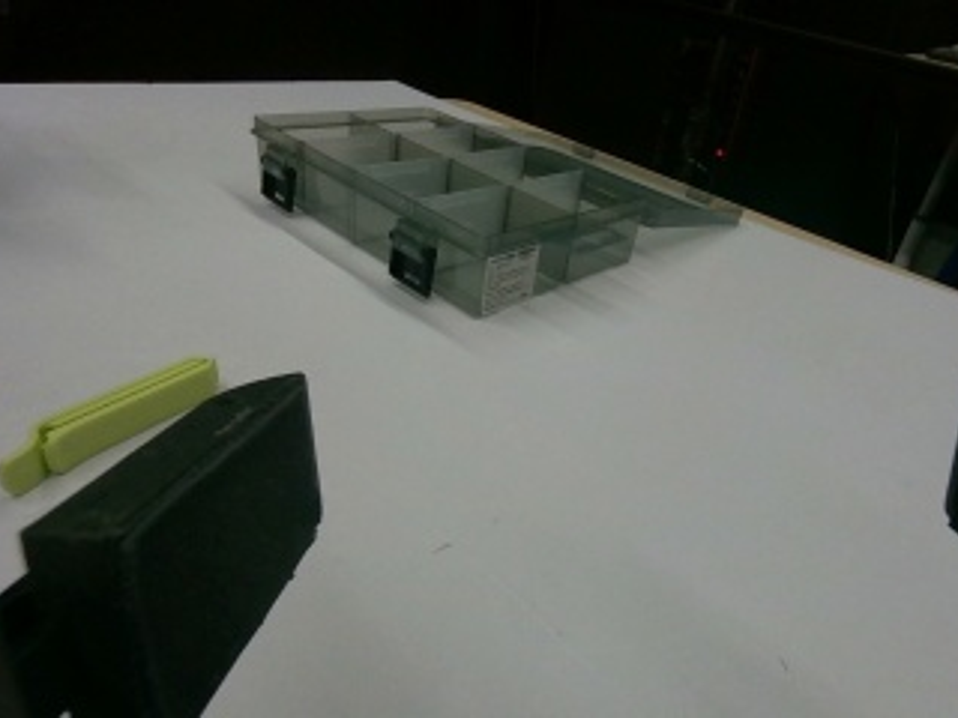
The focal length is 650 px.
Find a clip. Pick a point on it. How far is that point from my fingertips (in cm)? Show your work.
Where the fingertips would meet: pixel (628, 396), depth ≈ 11.2 cm
Clip: pixel (103, 420), depth ≈ 19.3 cm
Forward = object depth − fingertip depth = 19.3 − 11.2 = 8.1 cm
Right of the fingertips ≈ -15.1 cm
Down from the fingertips ≈ 1.2 cm
Total distance = √(forward² + right² + down²) = √(8.1² + (-15.1)² + 1.2²) = 17.2 cm
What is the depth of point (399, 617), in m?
0.17
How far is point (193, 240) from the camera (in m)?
0.32
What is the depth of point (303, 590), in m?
0.17
